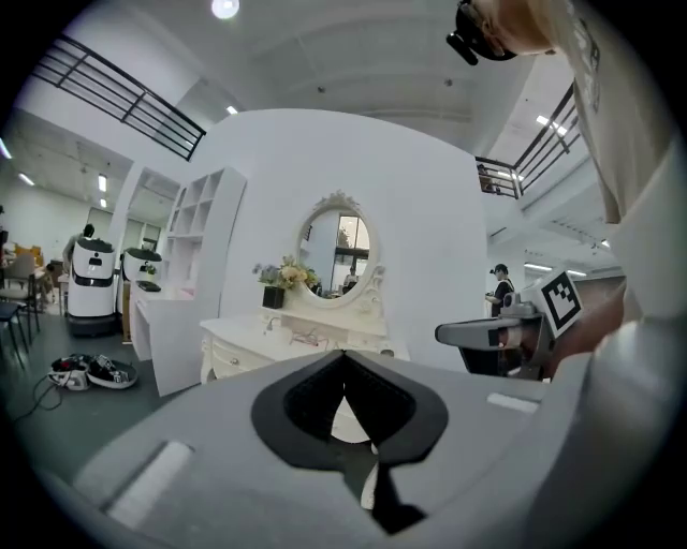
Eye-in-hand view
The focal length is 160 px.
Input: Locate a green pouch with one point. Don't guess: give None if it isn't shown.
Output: None
